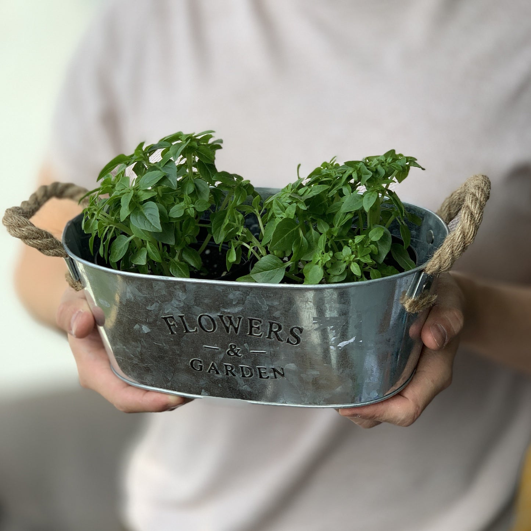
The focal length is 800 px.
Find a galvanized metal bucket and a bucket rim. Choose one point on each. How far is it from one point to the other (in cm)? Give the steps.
Galvanized metal bucket: at (262, 329), depth ≈ 56.0 cm
Bucket rim: at (247, 285), depth ≈ 53.8 cm
Offset across the image ≈ 3.3 cm
Depth offset = 56.0 - 53.8 = 2.2 cm
Total distance = √(offset across the image² + depth offset²) = √(3.3² + 2.2²) = 4.0 cm
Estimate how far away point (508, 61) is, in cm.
76.1
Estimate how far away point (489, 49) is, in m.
0.76
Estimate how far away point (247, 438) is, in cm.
83.5
